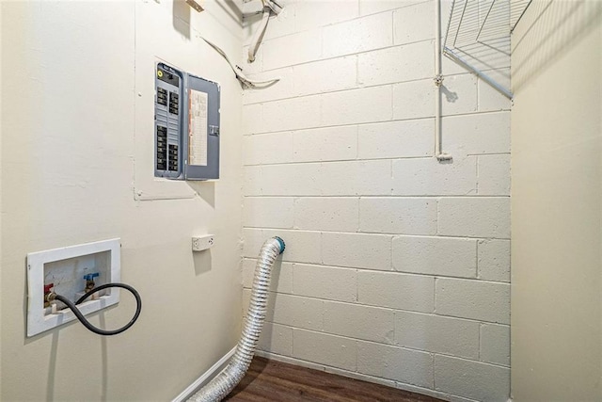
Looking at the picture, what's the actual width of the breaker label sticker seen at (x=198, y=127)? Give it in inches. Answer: About 3.2 in.
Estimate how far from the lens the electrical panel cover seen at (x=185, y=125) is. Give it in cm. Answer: 134.2 cm or so.
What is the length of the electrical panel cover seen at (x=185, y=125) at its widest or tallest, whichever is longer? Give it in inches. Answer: It measures roughly 18.8 in.
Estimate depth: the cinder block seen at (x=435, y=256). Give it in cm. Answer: I'd estimate 139.9 cm.
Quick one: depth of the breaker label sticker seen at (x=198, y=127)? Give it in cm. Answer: Close to 140.1 cm.
